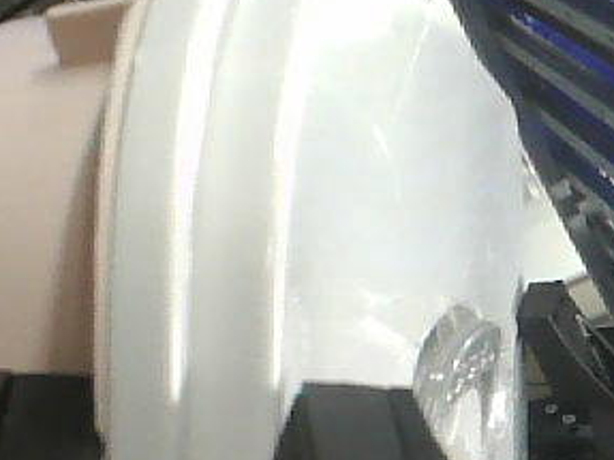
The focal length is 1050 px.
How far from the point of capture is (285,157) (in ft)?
0.355

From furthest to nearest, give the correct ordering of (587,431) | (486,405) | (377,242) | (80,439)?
(587,431), (486,405), (377,242), (80,439)

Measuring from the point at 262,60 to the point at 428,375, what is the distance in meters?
0.064

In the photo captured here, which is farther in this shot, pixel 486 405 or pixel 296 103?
pixel 486 405

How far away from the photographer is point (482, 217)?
184 millimetres

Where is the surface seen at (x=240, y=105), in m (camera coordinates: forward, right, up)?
(0.108, -0.007, 0.013)

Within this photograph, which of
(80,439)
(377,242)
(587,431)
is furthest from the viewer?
(587,431)

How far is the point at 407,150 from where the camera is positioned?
15.0 centimetres

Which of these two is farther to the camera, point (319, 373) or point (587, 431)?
point (587, 431)

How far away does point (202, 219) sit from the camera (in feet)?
0.336

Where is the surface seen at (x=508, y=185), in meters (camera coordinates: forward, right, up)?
(0.200, 0.036, 0.008)

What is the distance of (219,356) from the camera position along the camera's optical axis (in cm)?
10.1

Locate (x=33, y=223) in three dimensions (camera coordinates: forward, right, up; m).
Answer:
(0.119, -0.031, 0.001)

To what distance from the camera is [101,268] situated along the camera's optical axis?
99 millimetres

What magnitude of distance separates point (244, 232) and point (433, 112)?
0.207 feet

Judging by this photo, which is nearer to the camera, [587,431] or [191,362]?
[191,362]

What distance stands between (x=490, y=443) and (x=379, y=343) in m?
0.063

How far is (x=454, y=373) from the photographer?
167 millimetres

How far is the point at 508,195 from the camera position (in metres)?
0.200

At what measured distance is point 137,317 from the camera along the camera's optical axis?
98 millimetres

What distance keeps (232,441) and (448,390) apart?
70 mm

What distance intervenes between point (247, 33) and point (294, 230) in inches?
0.84

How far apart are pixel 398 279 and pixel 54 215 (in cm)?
5.0
